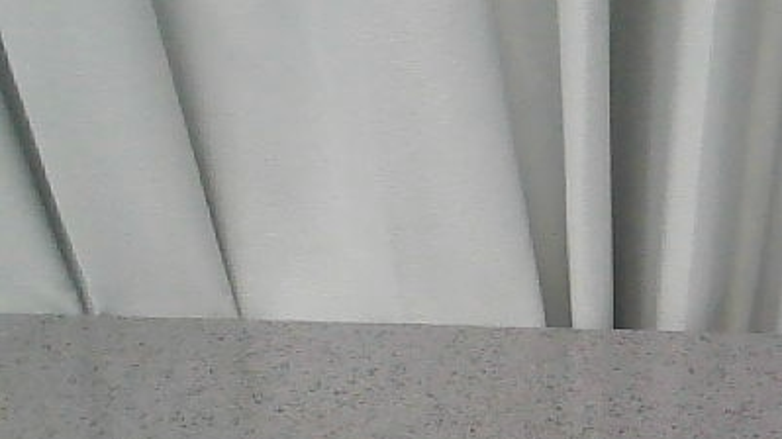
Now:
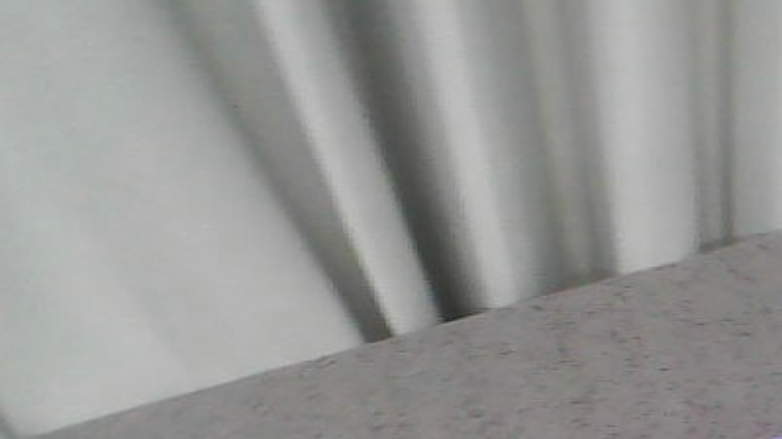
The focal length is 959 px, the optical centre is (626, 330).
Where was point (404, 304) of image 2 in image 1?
[591, 305]
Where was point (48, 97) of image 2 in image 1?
[395, 37]
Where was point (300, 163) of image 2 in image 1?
[552, 157]
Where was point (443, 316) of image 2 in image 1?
[619, 327]
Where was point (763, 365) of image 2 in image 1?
out of view
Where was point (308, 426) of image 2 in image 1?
[490, 370]
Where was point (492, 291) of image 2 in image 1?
[665, 318]
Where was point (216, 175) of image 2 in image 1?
[492, 139]
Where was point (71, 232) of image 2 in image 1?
[363, 153]
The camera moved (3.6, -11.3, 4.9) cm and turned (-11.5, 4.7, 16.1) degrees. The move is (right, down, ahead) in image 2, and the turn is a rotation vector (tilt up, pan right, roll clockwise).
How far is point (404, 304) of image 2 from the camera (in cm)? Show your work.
Same point in image 1: (591, 305)
Lens distortion: small
Without the rotation = (591, 305) rotated by (11.5, -4.7, -16.1) degrees = (477, 133)
Parallax in y = 133 − 304 = -171 px
Pixels from centre = 133 − 330 = -197 px
Depth = (focal length × move down − pixels from centre × move ahead) ÷ parallax = (959 × (-11.3) − (-197) × 4.9) ÷ (-171) = (-10836.7 − (-965.3)) ÷ (-171) = -9871.4 ÷ (-171) = 57.7 cm
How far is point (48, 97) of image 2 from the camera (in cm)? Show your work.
Same point in image 1: (395, 37)
Lens distortion: small
Without the rotation = (395, 37) rotated by (11.5, -4.7, -16.1) degrees = (178, -101)
Parallax in y = -101 − 97 = -198 px
Pixels from centre = -101 − 330 = -431 px
Depth = (focal length × move down − pixels from centre × move ahead) ÷ parallax = (959 × (-11.3) − (-431) × 4.9) ÷ (-198) = (-10836.7 − (-2111.9)) ÷ (-198) = -8724.8 ÷ (-198) = 44.1 cm
